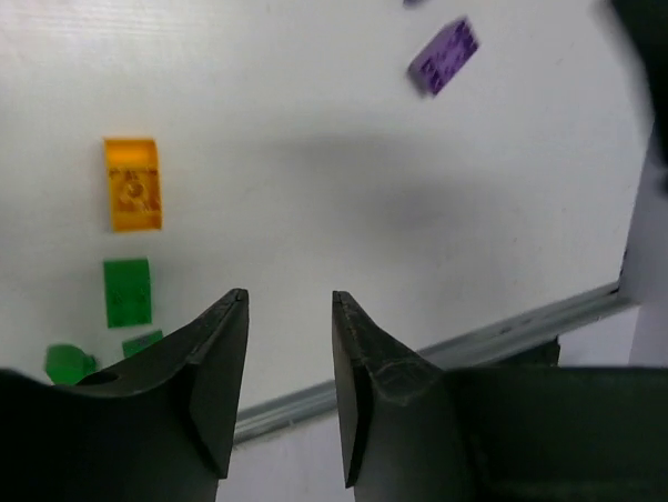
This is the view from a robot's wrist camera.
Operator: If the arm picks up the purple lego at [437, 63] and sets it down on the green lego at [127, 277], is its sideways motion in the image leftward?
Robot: Yes.
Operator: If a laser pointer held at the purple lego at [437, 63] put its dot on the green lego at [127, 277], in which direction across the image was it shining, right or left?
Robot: Left.
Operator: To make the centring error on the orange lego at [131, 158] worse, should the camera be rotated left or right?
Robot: Right.
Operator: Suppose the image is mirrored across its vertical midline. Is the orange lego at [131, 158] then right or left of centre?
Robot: Right.
